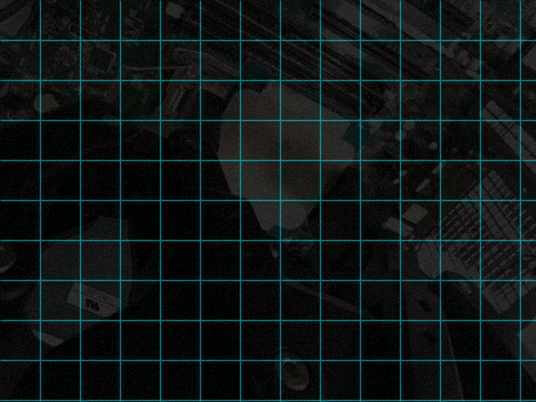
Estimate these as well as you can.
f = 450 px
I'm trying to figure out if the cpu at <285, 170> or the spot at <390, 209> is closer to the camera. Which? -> Going with the cpu at <285, 170>.
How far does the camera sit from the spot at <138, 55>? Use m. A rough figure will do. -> That's 0.29 m.
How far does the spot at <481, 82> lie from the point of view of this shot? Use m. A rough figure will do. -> Close to 0.24 m.
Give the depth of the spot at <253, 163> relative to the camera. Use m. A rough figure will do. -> 0.14 m or so.
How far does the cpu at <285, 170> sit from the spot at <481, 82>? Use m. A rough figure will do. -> About 0.16 m, straight-line.
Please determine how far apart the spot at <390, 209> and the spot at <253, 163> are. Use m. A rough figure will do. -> Roughly 0.22 m.
